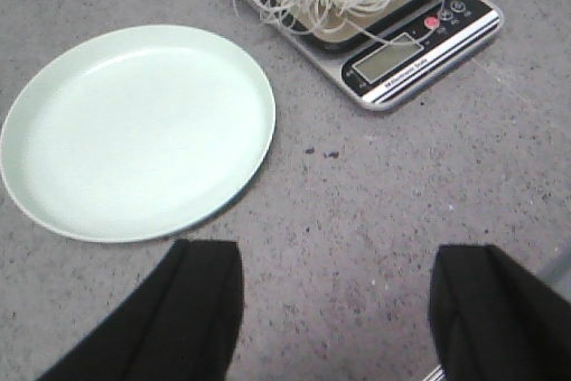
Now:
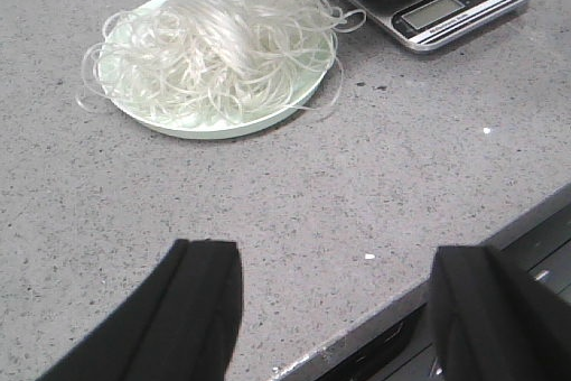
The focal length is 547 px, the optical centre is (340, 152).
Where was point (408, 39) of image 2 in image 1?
[360, 97]
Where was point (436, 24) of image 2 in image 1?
[391, 74]
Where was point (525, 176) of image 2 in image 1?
hidden
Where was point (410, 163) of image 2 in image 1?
[367, 256]
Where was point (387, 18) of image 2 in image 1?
[337, 69]
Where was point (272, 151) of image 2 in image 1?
hidden
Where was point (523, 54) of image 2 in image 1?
[490, 101]
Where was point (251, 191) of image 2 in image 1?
hidden
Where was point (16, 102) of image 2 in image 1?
out of view
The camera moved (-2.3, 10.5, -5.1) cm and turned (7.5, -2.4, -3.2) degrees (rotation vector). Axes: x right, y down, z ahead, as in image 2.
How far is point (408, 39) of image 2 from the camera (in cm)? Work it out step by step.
In image 1: (360, 97)
Lens distortion: small
With the camera's turn undone = (360, 97) rotated by (-7.5, 2.4, 3.2) degrees = (384, 171)
Disparity in y = 171 − 39 = 132 px
Pixels from centre = 171 − 152 = 19 px
Depth = (focal length × move down − pixels from centre × move ahead) ÷ disparity = (547 × 10.5 − 19 × (-5.1)) ÷ 132 = (5743.5 − (-96.9)) ÷ 132 = 5840.4 ÷ 132 = 44.2 cm
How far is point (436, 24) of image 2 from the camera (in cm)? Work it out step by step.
In image 1: (391, 74)
Lens distortion: small
With the camera's turn undone = (391, 74) rotated by (-7.5, 2.4, 3.2) degrees = (416, 149)
Disparity in y = 149 − 24 = 125 px
Pixels from centre = 149 − 152 = -3 px
Depth = (focal length × move down − pixels from centre × move ahead) ÷ disparity = (547 × 10.5 − (-3) × (-5.1)) ÷ 125 = (5743.5 − 15.3) ÷ 125 = 5728.2 ÷ 125 = 45.8 cm
